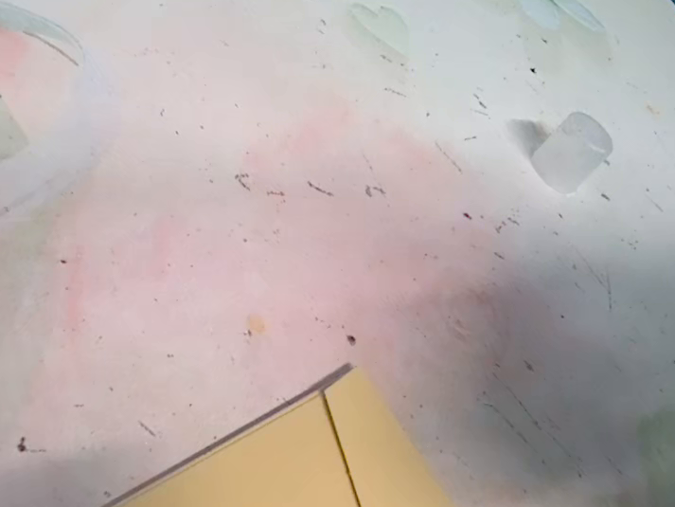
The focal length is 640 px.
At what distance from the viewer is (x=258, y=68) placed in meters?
0.27

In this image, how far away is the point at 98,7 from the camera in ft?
0.78

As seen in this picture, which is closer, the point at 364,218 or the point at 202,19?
the point at 364,218

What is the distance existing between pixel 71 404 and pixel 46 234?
0.160ft

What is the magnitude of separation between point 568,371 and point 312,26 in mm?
178

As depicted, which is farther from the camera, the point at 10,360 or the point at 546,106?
the point at 546,106

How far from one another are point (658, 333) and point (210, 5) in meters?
0.23

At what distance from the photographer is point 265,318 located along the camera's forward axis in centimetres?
18.9

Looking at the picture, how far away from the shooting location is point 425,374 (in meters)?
0.21

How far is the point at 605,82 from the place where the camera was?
17.14 inches

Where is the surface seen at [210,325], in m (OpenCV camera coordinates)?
(-0.037, 0.020, 0.178)

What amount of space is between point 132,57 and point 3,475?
0.15 metres

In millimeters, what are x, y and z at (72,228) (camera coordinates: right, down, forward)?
(-75, -6, 175)

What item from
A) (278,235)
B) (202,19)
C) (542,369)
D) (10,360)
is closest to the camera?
(10,360)

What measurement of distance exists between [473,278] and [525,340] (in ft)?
0.10

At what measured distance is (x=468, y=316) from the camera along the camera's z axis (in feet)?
0.78

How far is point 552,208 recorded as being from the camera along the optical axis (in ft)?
1.03

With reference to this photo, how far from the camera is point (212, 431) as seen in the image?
15.8cm

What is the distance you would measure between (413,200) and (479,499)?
0.379 ft

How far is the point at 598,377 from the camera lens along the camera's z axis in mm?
253

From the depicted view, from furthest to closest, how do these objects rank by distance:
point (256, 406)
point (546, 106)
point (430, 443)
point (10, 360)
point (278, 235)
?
point (546, 106) > point (278, 235) > point (430, 443) > point (256, 406) > point (10, 360)

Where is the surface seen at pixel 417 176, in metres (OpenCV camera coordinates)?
(0.032, -0.027, 0.273)
